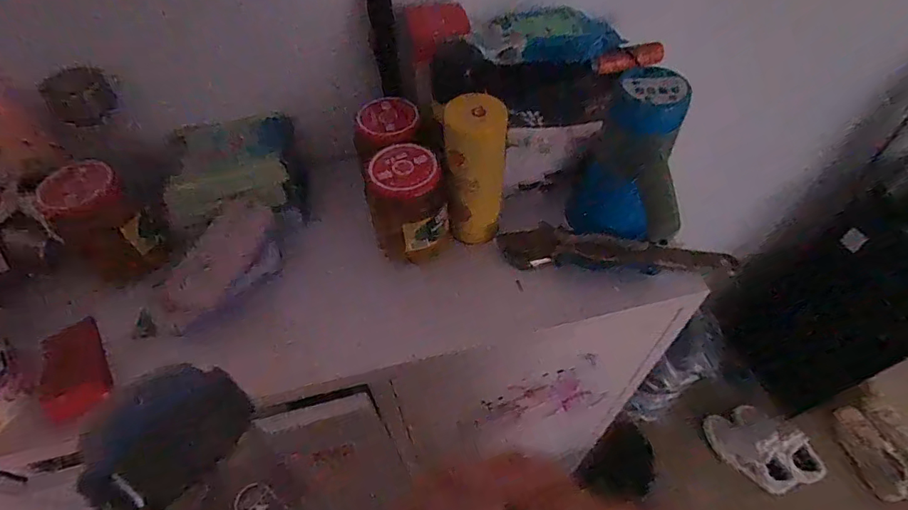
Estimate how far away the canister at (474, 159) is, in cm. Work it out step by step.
Opposite edges: (474, 93), (474, 244)
Physical size: about 17.6 cm
Size in pixels = 244 - 93 = 151 px
Focal length: about 470 px
Distance from the camera = focal length * physical size / size in pixels = 470 * 17.6 / 151 = 54.8 cm
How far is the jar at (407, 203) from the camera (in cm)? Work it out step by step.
Opposite edges: (398, 143), (415, 262)
Physical size: about 14.4 cm
Size in pixels = sqrt((415 - 398)^2 + (262 - 143)^2) = 120 px
Distance from the camera = focal length * physical size / size in pixels = 470 * 14.4 / 120 = 56.4 cm
